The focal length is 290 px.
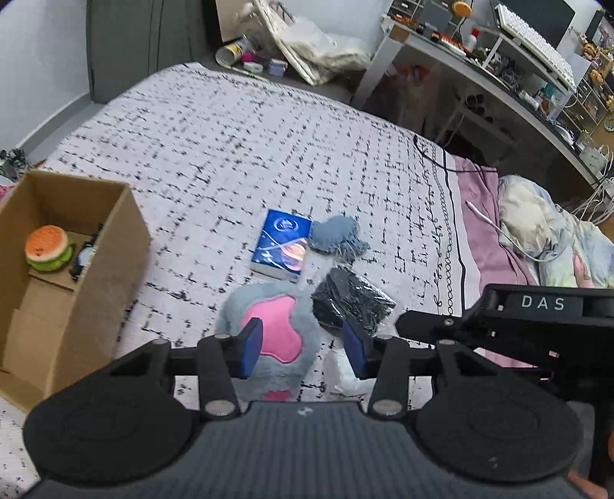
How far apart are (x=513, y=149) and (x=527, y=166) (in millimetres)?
132

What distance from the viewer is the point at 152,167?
13.01 inches

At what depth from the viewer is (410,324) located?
15.1 cm

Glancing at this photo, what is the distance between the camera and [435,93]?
746mm

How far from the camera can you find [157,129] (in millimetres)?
379

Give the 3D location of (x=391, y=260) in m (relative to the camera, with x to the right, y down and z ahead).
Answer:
(0.102, 0.005, 0.326)

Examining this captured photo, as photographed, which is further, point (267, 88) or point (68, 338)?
point (267, 88)

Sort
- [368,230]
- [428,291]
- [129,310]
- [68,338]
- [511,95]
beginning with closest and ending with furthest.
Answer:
[68,338]
[129,310]
[428,291]
[368,230]
[511,95]

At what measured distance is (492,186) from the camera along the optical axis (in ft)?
1.705

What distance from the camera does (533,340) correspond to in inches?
3.53

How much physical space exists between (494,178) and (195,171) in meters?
0.605

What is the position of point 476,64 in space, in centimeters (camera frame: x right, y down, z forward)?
(45.6, -50.9, 52.7)

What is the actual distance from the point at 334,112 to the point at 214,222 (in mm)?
355

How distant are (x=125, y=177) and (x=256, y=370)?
0.995 feet

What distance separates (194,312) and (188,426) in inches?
8.48

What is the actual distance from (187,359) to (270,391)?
0.377ft

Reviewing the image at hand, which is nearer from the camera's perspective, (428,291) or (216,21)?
(428,291)

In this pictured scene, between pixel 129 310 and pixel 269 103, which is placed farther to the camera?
pixel 269 103

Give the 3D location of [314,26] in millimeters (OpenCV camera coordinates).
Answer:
(29, -711, 673)

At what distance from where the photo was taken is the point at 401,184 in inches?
16.78

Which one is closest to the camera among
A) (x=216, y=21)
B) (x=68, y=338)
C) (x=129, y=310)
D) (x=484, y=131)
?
(x=68, y=338)

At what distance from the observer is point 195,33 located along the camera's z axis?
54.3 centimetres

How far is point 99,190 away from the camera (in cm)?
20.1
